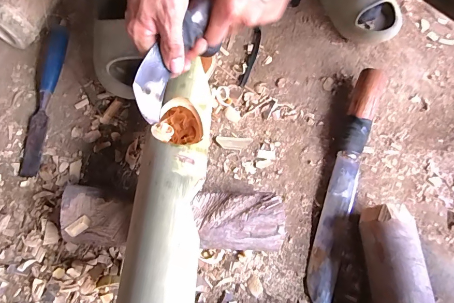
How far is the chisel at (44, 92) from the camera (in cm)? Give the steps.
Endpoints: (60, 23), (24, 177)
Physical span ≈ 23.5 cm
Span in the image = √((60 - 24)² + (177 - 23)²) = 158 px
Focal length ≈ 320 px
Distance = focal length × physical span / span in the image = 320 × 23.5 / 158 = 47.6 cm
